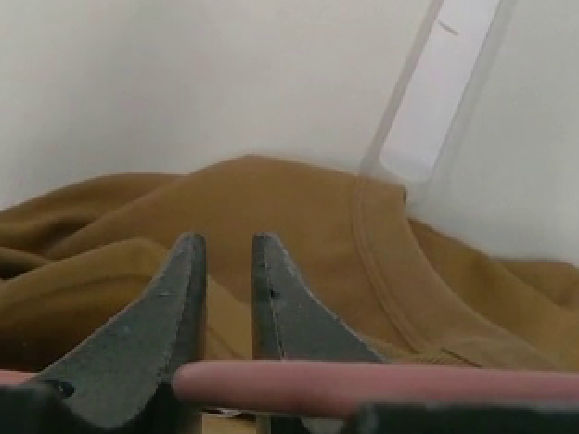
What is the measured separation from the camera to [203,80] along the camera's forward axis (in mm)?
409

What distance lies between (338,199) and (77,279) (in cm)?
15.1

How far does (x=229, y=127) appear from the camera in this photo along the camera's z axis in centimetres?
40.5

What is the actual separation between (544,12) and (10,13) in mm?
312

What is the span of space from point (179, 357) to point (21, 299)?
0.174 metres

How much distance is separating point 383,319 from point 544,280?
0.346 ft

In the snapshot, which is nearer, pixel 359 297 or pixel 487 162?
pixel 359 297

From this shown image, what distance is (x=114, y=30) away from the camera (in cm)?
41.4

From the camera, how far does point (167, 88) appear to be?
409 millimetres

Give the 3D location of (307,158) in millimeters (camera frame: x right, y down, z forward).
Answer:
(9, -33, 402)

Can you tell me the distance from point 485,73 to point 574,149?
0.063 m

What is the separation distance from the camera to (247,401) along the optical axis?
7.7 cm

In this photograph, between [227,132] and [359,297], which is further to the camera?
[227,132]

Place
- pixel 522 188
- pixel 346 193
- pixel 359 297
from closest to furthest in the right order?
pixel 359 297
pixel 346 193
pixel 522 188

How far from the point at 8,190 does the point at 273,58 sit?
0.168 metres

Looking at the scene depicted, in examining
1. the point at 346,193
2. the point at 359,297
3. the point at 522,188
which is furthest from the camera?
the point at 522,188

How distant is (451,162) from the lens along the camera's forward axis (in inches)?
15.77

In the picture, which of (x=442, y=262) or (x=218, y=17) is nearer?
(x=442, y=262)

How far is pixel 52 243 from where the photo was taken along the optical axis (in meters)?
0.380

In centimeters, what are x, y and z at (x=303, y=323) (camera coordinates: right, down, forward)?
(0.2, 1.4, 9.9)

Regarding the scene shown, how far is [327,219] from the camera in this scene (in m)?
0.358

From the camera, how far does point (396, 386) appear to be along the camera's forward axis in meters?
0.078

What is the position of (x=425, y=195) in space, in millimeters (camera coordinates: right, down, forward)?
(72, -12, 394)
